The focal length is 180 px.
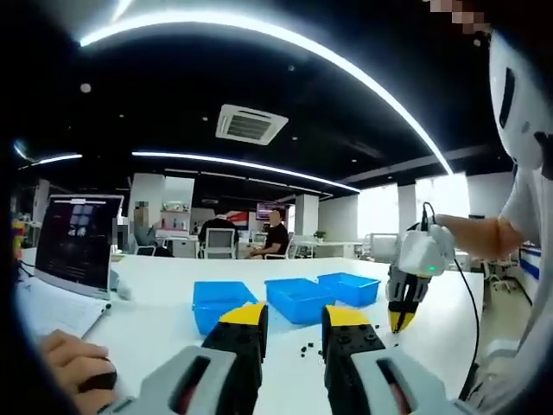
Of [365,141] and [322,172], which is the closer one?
[365,141]

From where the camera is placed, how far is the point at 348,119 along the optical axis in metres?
2.366

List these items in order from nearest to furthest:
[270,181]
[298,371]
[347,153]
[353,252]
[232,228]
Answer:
[298,371] → [232,228] → [347,153] → [353,252] → [270,181]

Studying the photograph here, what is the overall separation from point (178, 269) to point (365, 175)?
465.0cm

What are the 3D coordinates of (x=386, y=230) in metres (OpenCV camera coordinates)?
(2.548, 0.175, 4.316)

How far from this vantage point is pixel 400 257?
0.233 m

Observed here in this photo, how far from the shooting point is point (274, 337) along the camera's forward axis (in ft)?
0.878

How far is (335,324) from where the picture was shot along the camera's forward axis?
0.278 ft

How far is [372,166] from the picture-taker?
3926mm

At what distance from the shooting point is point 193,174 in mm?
4458

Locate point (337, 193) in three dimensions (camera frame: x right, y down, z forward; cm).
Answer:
(139.4, -88.8, 515.3)

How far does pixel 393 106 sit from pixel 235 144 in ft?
9.165

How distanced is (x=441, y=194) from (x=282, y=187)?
172.23 inches

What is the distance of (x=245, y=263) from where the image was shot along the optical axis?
1.013m

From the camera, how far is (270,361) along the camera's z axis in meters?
0.198

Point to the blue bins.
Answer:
[298, 299]

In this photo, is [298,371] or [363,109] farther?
[363,109]

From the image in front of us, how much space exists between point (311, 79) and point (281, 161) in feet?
7.826
